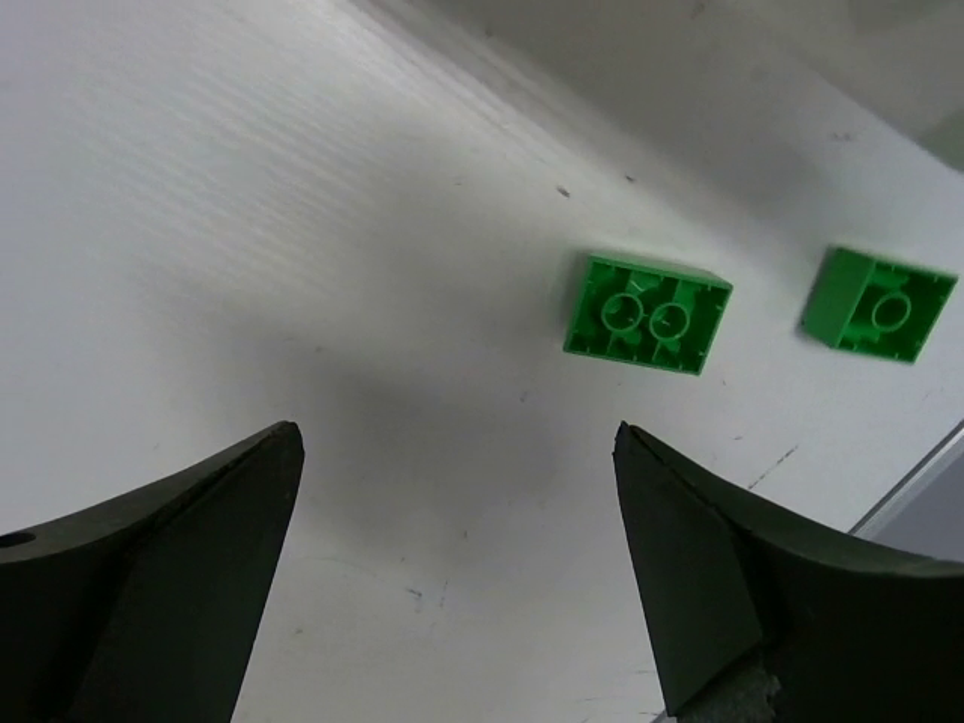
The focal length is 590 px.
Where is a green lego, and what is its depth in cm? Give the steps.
Pixel: (871, 305)
Endpoints: (866, 354), (889, 261)
Size in pixels = sqrt((889 - 866)^2 + (354 - 261)^2) = 96 px
Real size ≈ 3.1 cm
Depth = focal length * real size / size in pixels = 590 * 3.1 / 96 = 19.1 cm
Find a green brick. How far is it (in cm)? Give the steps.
Pixel: (643, 312)
Endpoints: (578, 300), (718, 326)
Size in pixels = sqrt((718 - 578)^2 + (326 - 300)^2) = 142 px
Real size ≈ 4.6 cm
Depth = focal length * real size / size in pixels = 590 * 4.6 / 142 = 19.1 cm
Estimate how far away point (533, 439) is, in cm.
22.8
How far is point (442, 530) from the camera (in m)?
0.243
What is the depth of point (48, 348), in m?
0.200
